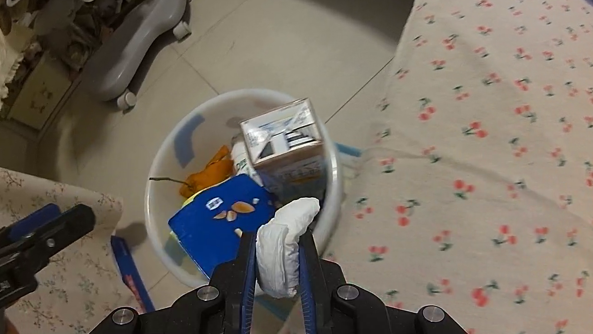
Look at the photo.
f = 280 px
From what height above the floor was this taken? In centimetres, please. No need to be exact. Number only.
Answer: 50
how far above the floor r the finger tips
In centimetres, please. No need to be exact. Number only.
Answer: 37
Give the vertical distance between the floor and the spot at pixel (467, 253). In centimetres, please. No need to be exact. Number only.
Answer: 32
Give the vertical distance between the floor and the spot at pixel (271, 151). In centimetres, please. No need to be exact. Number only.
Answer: 35
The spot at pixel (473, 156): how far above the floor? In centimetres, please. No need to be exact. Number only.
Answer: 32
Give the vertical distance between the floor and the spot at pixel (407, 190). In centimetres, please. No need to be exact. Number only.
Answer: 32
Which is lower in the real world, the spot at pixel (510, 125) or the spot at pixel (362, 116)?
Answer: spot at pixel (362, 116)
